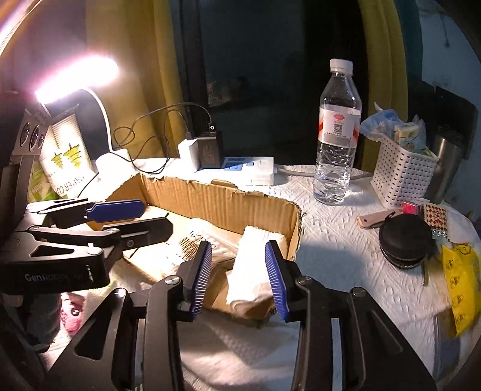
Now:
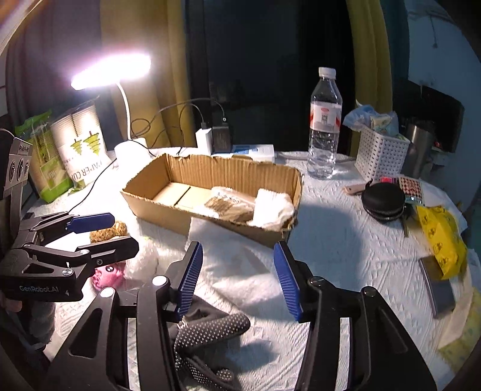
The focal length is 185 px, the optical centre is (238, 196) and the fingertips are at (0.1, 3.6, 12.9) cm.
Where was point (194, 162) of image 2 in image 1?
[170, 185]
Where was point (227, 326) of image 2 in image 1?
out of view
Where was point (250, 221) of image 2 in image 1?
[229, 272]
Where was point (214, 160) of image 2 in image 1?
[191, 185]
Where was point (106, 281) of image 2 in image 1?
[71, 326]
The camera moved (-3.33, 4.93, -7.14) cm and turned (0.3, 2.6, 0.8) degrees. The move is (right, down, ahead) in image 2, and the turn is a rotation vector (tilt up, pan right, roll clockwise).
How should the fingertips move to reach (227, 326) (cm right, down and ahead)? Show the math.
Same point in image 1: out of view, so can't triangulate
Depth by eye ≈ 13.3 cm
Right of the camera ≈ -1.0 cm
Down from the camera ≈ 11.4 cm
Offset = (right, down, depth) − fingertips = (-1.0, 11.4, 13.3) − (0.1, 3.6, 12.9) = (-1.1, 7.8, 0.4) cm
Between the fingers? no
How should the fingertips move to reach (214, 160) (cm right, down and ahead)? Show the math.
Same point in image 1: (191, 185)
Lens distortion: small
Corrected for the turn = (191, 185) rotated by (-0.3, -2.6, -0.8) degrees = (182, 187)
Disparity in x = 182 − 214 = -32 px
Pixels from centre = 182 − 238 = -56 px
Depth = (focal length × move right − pixels from centre × move ahead) ÷ disparity = (185 × (-3.33) − (-56) × (-7.14)) ÷ (-32) = (-616.05 − 399.84) ÷ (-32) = -1015.89 ÷ (-32) = 31.7 cm
Right of the camera = (x − centre x) × depth ÷ focal length = (214 − 238) × 31.7 ÷ 185 = -4.1 cm
Down from the camera = (y − centre y) × depth ÷ focal length = (160 − 196) × 31.7 ÷ 185 = -6.2 cm
Offset = (right, down, depth) − fingertips = (-4.1, -6.2, 31.7) − (0.1, 3.6, 12.9) = (-4.2, -9.8, 18.8) cm
Between the fingers? no
